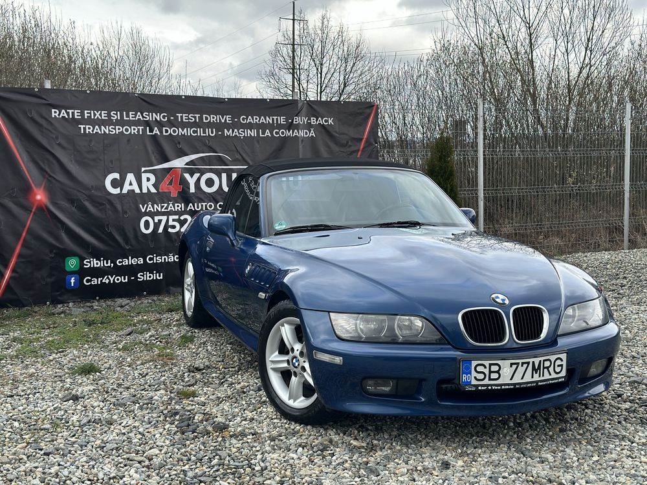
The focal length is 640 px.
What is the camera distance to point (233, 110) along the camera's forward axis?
27.4 ft

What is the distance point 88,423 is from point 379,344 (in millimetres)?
1859

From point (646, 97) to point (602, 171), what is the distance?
6.68 m

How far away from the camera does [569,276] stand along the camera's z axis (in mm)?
3693

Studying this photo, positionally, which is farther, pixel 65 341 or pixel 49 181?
pixel 49 181

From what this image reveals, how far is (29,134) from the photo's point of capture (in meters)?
7.22

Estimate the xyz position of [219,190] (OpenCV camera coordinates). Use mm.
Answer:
(-1353, -674, 8305)

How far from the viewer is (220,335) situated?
586 centimetres

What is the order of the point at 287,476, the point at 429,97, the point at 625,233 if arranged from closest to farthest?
the point at 287,476
the point at 625,233
the point at 429,97

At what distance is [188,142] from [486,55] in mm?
11167

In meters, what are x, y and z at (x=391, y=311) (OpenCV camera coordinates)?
(0.33, 0.34, 3.18)

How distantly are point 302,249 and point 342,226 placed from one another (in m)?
0.61

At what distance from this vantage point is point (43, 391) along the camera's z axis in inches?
174

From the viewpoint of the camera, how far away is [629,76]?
1673 cm

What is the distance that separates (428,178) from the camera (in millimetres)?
5332

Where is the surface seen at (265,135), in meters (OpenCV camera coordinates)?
(-0.77, -1.43, 8.57)

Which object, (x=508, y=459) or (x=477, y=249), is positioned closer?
(x=508, y=459)

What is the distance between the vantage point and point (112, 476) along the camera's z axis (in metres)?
3.07

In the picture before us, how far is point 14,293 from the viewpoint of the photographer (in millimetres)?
7215

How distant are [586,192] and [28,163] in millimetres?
8942

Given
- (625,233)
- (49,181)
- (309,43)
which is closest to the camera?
(49,181)

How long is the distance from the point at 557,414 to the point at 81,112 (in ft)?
20.1

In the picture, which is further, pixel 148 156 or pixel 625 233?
pixel 625 233
